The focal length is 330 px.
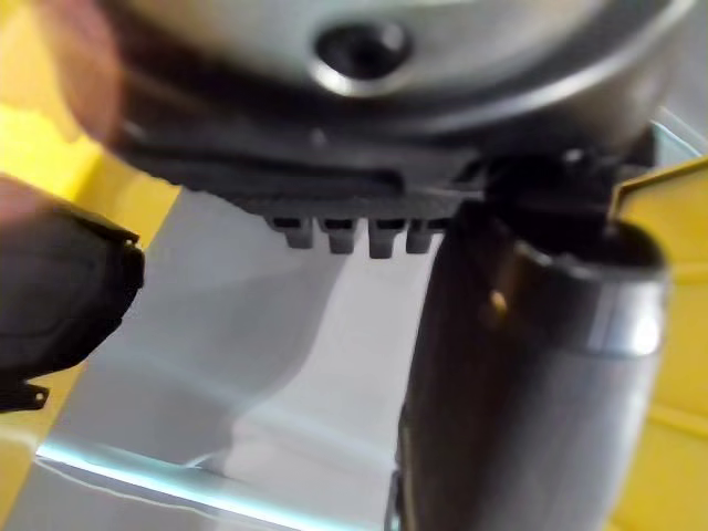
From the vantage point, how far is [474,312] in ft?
0.17

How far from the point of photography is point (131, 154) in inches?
2.01

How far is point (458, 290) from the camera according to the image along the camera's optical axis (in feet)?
0.18

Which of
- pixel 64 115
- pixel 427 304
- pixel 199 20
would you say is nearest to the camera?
pixel 199 20

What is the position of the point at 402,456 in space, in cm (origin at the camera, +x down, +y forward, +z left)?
(3.6, 7.0, -0.7)

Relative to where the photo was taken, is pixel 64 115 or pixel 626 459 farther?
pixel 64 115

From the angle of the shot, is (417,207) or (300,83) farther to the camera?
(417,207)

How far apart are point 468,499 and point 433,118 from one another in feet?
0.19

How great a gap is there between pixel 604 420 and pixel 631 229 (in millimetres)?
29

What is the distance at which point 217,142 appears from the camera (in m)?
0.05

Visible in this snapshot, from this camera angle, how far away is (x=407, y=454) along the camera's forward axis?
0.07 meters

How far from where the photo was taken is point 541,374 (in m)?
0.04

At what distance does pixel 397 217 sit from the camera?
0.08 meters

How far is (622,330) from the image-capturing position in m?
0.04

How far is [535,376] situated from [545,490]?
18 mm

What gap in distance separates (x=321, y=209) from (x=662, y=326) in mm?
63

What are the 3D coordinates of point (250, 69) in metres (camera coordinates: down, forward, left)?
(-0.029, 0.044, 0.016)

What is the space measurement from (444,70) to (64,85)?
52 mm

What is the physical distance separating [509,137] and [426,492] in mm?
62

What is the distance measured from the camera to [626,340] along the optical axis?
0.04 meters

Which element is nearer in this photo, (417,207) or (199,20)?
(199,20)

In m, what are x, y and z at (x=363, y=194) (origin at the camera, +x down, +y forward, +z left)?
(-0.017, 0.061, 0.001)

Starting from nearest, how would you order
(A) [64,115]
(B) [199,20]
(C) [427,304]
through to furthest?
1. (B) [199,20]
2. (C) [427,304]
3. (A) [64,115]
